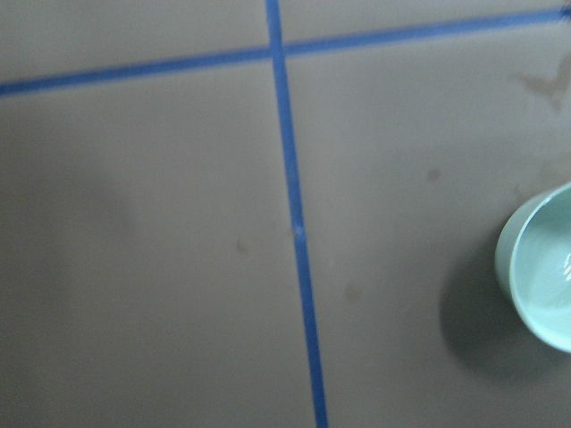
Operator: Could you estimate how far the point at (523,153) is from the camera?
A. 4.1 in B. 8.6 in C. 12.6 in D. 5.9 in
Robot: C. 12.6 in
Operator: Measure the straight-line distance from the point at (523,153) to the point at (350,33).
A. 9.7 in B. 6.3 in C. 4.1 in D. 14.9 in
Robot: B. 6.3 in
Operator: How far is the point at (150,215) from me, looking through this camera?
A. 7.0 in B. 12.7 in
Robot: B. 12.7 in
